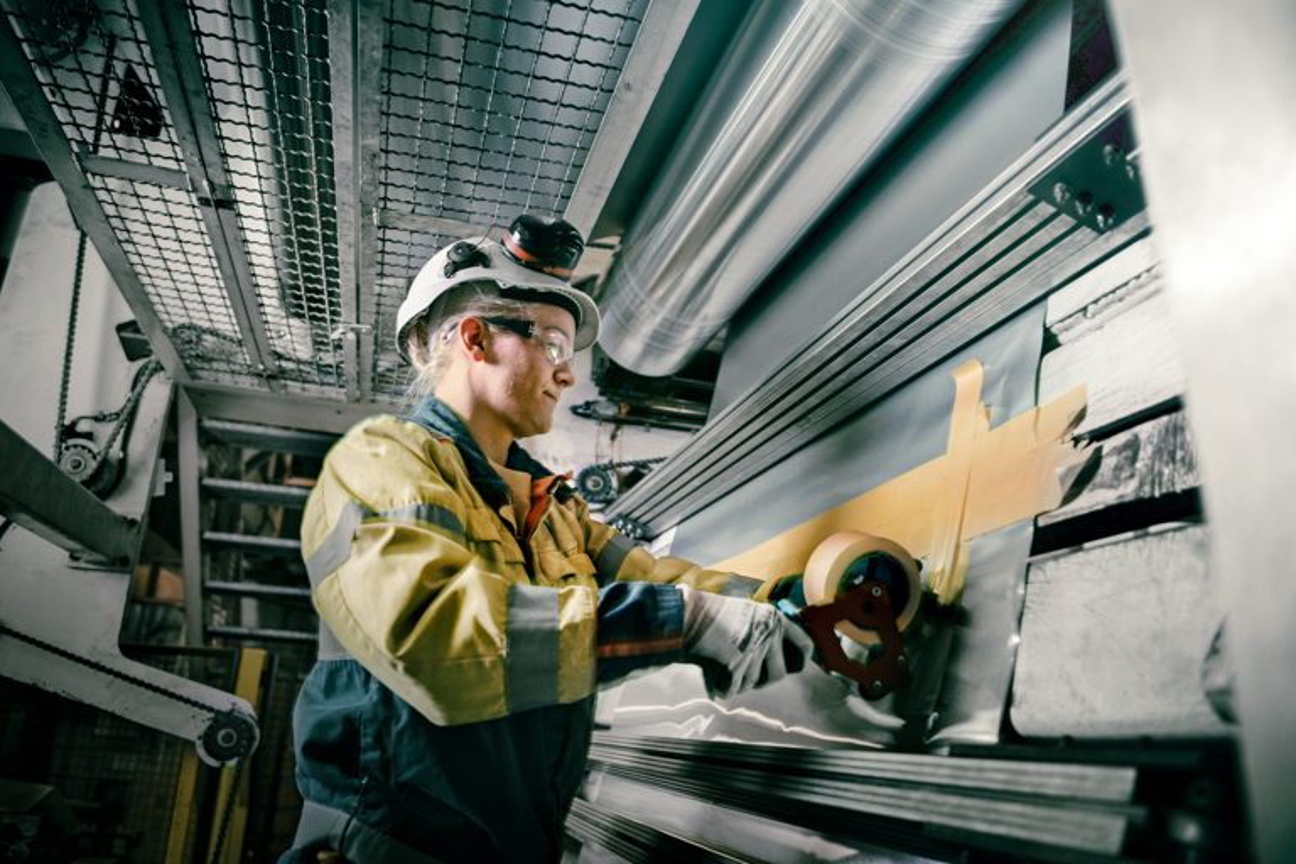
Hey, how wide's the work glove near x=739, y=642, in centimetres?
approx. 11.3 centimetres
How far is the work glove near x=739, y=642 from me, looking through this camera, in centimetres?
approx. 105.3 centimetres
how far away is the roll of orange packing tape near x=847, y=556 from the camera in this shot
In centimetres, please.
approx. 107.1 centimetres
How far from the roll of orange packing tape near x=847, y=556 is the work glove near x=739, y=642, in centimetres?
approx. 16.1 centimetres
